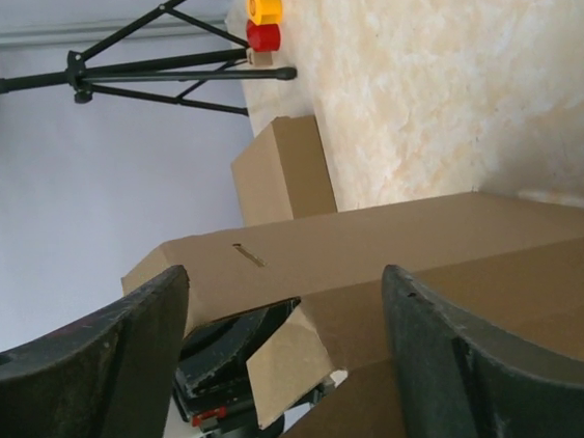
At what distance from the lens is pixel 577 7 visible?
240mm

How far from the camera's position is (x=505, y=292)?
170mm

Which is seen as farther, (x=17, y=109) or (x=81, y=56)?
(x=17, y=109)

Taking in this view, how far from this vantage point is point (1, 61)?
79.2 centimetres

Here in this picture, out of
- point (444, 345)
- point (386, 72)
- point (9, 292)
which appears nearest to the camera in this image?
point (444, 345)

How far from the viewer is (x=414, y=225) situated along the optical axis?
239 millimetres

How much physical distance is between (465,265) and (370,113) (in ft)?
1.001

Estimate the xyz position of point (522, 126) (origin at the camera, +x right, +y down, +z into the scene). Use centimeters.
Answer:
(15.1, -6.1, 29.0)

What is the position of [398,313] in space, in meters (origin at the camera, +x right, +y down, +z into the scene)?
(0.029, 0.026, 0.122)

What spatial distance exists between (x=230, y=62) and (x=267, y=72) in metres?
0.141

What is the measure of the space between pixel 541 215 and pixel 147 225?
0.681 metres

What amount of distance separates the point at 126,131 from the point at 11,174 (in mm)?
199

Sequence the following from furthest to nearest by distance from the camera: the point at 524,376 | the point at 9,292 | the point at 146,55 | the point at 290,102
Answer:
1. the point at 146,55
2. the point at 9,292
3. the point at 290,102
4. the point at 524,376

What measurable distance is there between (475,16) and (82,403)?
1.085 feet

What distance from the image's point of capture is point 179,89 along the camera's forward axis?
0.862m

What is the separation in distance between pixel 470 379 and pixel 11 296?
0.807 m

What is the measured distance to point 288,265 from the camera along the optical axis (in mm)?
195

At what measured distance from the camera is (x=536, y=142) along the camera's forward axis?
0.283 metres

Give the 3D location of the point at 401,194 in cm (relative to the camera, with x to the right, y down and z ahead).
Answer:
(10.7, -2.4, 43.5)

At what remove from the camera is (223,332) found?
0.930 ft

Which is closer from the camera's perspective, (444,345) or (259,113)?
(444,345)

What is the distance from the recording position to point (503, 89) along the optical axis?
29.8cm

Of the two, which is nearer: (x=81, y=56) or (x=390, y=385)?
(x=390, y=385)
